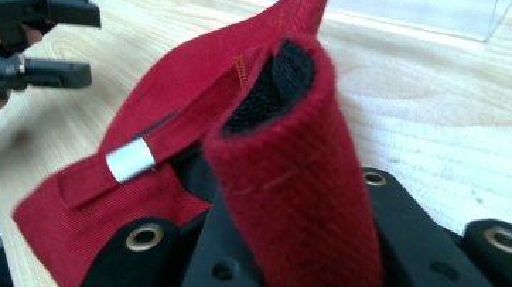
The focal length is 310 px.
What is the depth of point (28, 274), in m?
0.208
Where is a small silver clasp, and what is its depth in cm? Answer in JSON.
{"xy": [130, 160], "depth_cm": 20.5}
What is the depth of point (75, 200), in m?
0.201
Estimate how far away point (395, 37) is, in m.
0.225
